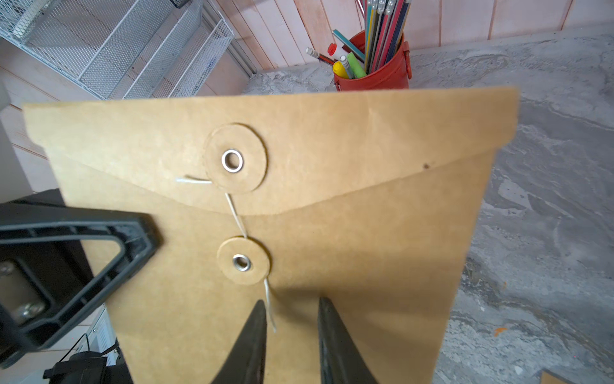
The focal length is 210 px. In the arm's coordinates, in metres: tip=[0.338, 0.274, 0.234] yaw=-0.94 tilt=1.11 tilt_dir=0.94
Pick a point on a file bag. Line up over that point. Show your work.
File bag: pixel (366, 265)
Where the gripper would land: (296, 311)
Offset right in the picture: about 0.035 m
Offset up in the picture: about 0.014 m
Picture right, in the arm's axes = (cos(yaw), sin(yaw)) = (cos(-0.94), sin(-0.94)) = (0.590, -0.808)
Picture up, in the arm's axes = (-sin(yaw), cos(yaw)) = (0.808, 0.590)
Move = offset right * picture right + offset up * picture up = 0.035 * (0.590, -0.808) + 0.014 * (0.808, 0.590) = (0.032, -0.020) m
New position = tip + move = (0.338, 0.274) + (0.032, -0.020) = (0.370, 0.254) m
Distance to move = sqrt(0.032^2 + (-0.020)^2) = 0.038 m
Lined up before moving (within 0.02 m)? 0.038 >= 0.02, so no
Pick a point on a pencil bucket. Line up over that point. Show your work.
Pencil bucket: pixel (372, 76)
Where the gripper would land: (296, 311)
Offset right in the picture: about 0.053 m
Offset up in the picture: about 0.257 m
Picture right, in the arm's axes = (cos(yaw), sin(yaw)) = (cos(-0.94), sin(-0.94)) = (0.590, -0.808)
Picture up, in the arm's axes = (-sin(yaw), cos(yaw)) = (0.808, 0.590)
Move = offset right * picture right + offset up * picture up = 0.053 * (0.590, -0.808) + 0.257 * (0.808, 0.590) = (0.239, 0.109) m
New position = tip + move = (0.338, 0.274) + (0.239, 0.109) = (0.577, 0.383) m
Distance to move = sqrt(0.239^2 + 0.109^2) = 0.263 m
Lined up before moving (within 0.02 m)? 0.263 >= 0.02, so no
